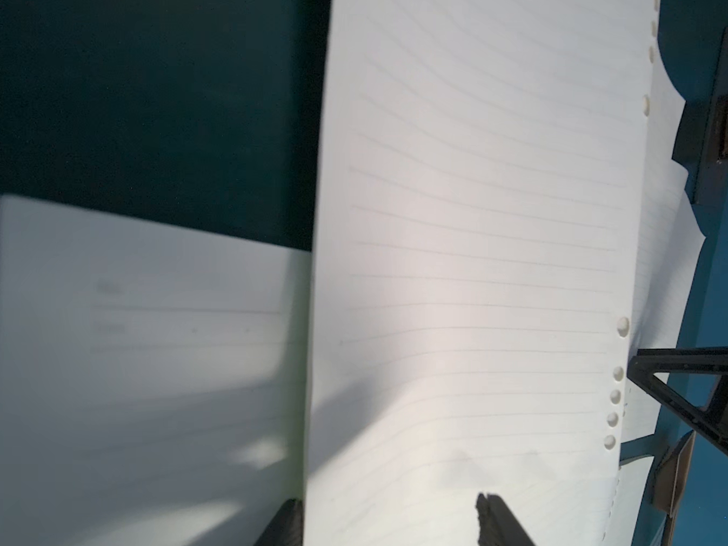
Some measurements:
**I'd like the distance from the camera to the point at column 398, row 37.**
93 millimetres

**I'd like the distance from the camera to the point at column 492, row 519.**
77 millimetres

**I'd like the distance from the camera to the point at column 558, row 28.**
131 millimetres

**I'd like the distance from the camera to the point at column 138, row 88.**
69 millimetres

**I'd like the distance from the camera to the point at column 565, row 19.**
132 millimetres

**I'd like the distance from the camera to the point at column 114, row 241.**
69 millimetres

